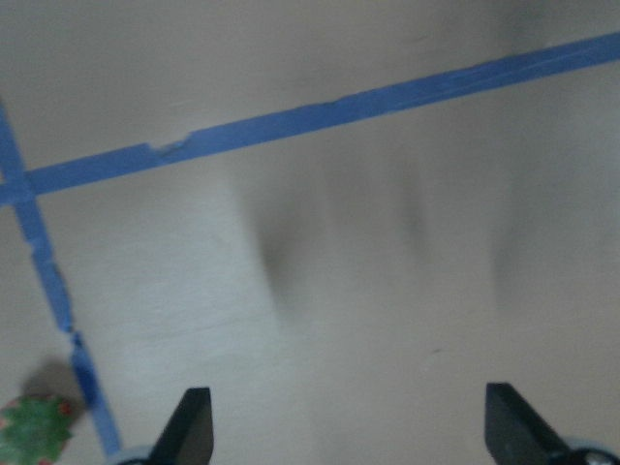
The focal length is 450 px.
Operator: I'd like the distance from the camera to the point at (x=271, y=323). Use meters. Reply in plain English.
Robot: Relative to the camera, the point at (x=271, y=323) sits at a depth of 0.192 meters.
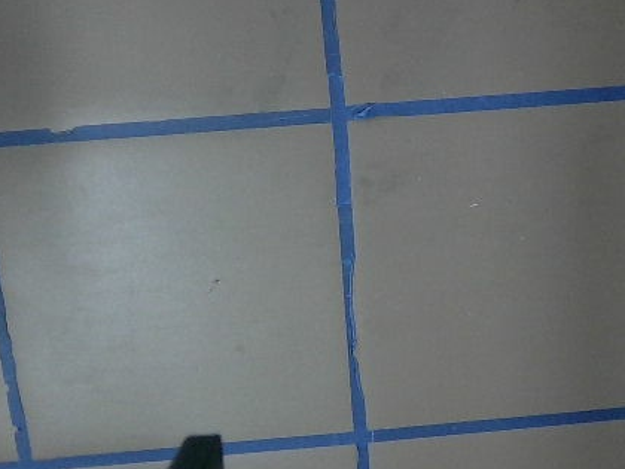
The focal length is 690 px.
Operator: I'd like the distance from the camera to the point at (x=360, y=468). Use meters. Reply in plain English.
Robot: Relative to the camera, the point at (x=360, y=468) sits at a depth of 0.526 meters.
